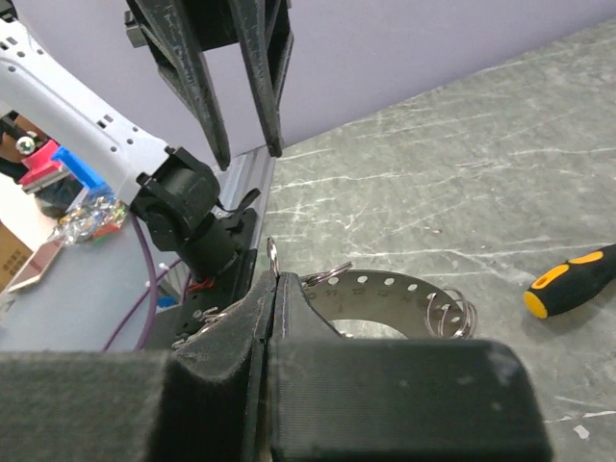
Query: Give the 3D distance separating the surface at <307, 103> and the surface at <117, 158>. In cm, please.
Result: That's roughly 36.6 centimetres.
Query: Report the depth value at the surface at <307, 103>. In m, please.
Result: It's about 0.685 metres away.
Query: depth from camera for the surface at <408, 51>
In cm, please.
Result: I'd estimate 62.3 centimetres.
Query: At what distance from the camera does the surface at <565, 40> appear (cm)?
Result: Somewhere near 57.0 centimetres.
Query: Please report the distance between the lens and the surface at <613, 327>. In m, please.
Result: Estimated at 0.278 metres.
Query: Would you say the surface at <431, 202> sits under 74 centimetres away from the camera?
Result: yes
